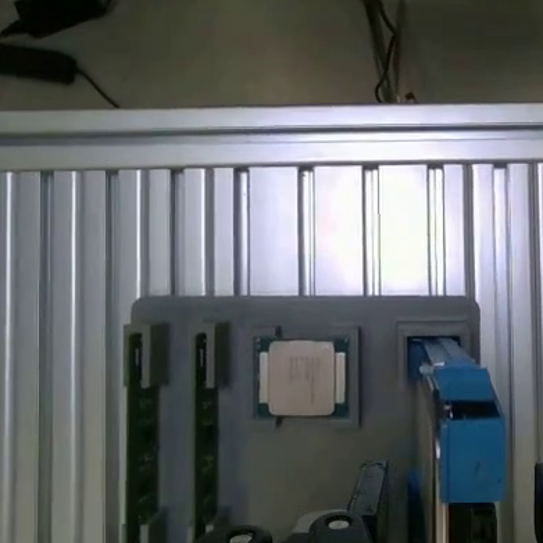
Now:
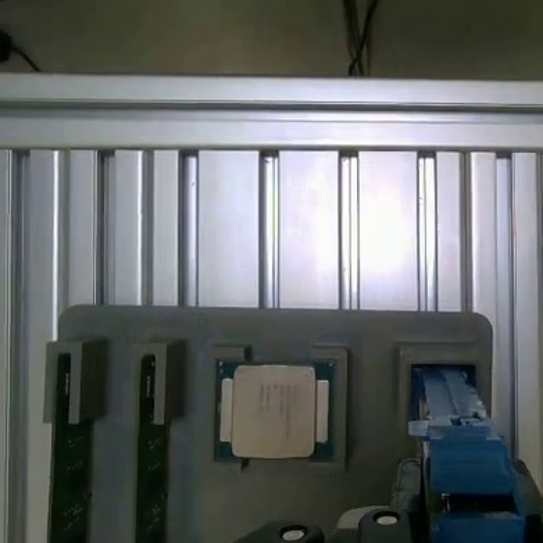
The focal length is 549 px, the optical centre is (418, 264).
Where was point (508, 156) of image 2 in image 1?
[505, 166]
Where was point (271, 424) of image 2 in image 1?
[305, 389]
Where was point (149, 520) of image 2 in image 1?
[209, 463]
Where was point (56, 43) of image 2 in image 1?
[114, 65]
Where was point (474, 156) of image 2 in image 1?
[475, 167]
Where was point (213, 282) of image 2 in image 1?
[261, 276]
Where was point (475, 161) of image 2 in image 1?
[476, 172]
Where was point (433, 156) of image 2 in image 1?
[441, 168]
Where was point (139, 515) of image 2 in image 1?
[202, 458]
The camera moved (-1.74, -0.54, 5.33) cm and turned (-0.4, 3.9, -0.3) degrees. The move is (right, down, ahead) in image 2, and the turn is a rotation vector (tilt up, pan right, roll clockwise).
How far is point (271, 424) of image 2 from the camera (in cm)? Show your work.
In image 1: (305, 389)
Lens distortion: small
Without the rotation = (305, 389) rotated by (0.4, -3.9, 0.3) degrees = (265, 386)
Disparity in y = 386 − 424 = -38 px
Pixels from centre = 386 − 264 = 122 px
Depth = (focal length × move down − pixels from centre × move ahead) ÷ disparity = (549 × (-0.54) − 122 × 5.33) ÷ (-38) = (-296.46 − 650.26) ÷ (-38) = -946.72 ÷ (-38) = 24.9 cm
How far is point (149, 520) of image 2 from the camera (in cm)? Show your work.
In image 1: (209, 463)
Lens distortion: small
Without the rotation = (209, 463) rotated by (0.4, -3.9, 0.3) degrees = (165, 463)
Disparity in y = 463 − 520 = -57 px
Pixels from centre = 463 − 264 = 199 px
Depth = (focal length × move down − pixels from centre × move ahead) ÷ disparity = (549 × (-0.54) − 199 × 5.33) ÷ (-57) = (-296.46 − 1060.67) ÷ (-57) = -1357.13 ÷ (-57) = 23.8 cm
